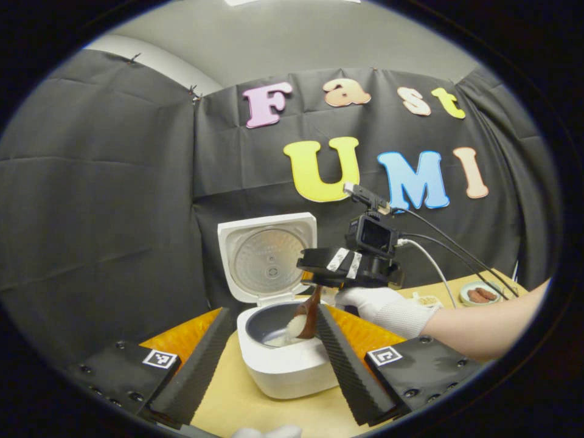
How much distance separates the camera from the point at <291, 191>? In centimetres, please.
94.4 centimeters
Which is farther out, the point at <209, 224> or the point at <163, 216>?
The point at <209, 224>
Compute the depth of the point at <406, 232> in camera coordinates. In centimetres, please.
86.1 centimeters
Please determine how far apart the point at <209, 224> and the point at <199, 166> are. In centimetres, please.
39.3 centimeters
